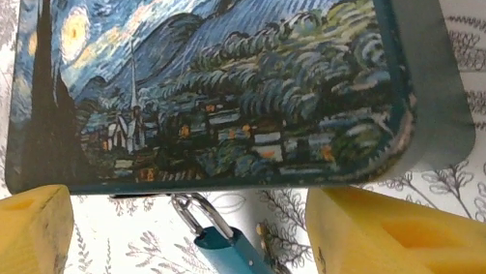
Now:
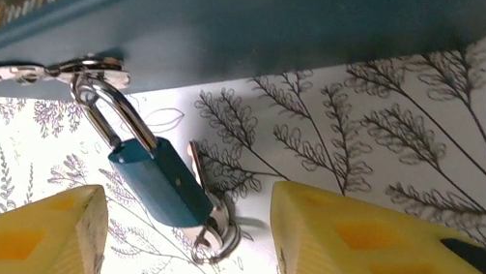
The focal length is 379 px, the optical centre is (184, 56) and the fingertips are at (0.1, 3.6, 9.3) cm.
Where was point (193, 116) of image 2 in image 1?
[254, 201]
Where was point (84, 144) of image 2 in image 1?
[158, 222]
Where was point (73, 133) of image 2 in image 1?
[148, 212]
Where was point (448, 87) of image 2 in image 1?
[443, 184]
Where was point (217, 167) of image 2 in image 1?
[278, 242]
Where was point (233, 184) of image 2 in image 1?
[292, 256]
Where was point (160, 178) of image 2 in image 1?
[239, 261]
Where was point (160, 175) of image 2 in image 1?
[239, 259]
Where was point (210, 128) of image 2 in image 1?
[268, 210]
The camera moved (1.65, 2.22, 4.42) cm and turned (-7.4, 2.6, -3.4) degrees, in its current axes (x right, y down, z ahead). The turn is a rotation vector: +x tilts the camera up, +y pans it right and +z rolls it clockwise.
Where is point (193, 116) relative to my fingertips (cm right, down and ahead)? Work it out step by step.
In image 1: (254, 201)
Lens distortion: small
Without the rotation = (254, 201) rotated by (7.4, -2.6, 3.4) degrees = (227, 150)
Shift in x = 227 - 193 = 34 px
Pixels from centre = 227 - 184 = 43 px
Depth = (focal length · move right - pixels from centre · move ahead) / shift = (379 · 1.65 - 43 · 4.42) / 34 = (625.35 - 190.06) / 34 = 435.29 / 34 = 12.8 cm
Right of the camera = (x - centre x) · depth / focal length = (193 - 184) · 12.8 / 379 = 0.3 cm
Down from the camera = (y - centre y) · depth / focal length = (116 - 56) · 12.8 / 379 = 2.0 cm
From the fingertips = (right, down, depth) - fingertips = (0.3, 2.0, 12.8) - (0.1, 3.6, 9.3) = (0.2, -1.6, 3.5) cm
Would closing now pinch that exact spot? no
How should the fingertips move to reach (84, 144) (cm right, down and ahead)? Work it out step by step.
In image 1: (158, 222)
Lens distortion: small
Without the rotation = (158, 222) rotated by (7.4, -2.6, 3.4) degrees = (134, 165)
Shift in x = 134 - 84 = 50 px
Pixels from centre = 134 - 184 = -50 px
Depth = (focal length · move right - pixels from centre · move ahead) / shift = (379 · 1.65 - (-50) · 4.42) / 50 = (625.35 - (-221)) / 50 = 846.35 / 50 = 16.9 cm
Right of the camera = (x - centre x) · depth / focal length = (84 - 184) · 16.9 / 379 = -4.5 cm
Down from the camera = (y - centre y) · depth / focal length = (144 - 56) · 16.9 / 379 = 3.9 cm
From the fingertips = (right, down, depth) - fingertips = (-4.5, 3.9, 16.9) - (0.1, 3.6, 9.3) = (-4.6, 0.3, 7.6) cm
Would closing now pinch that exact spot? no
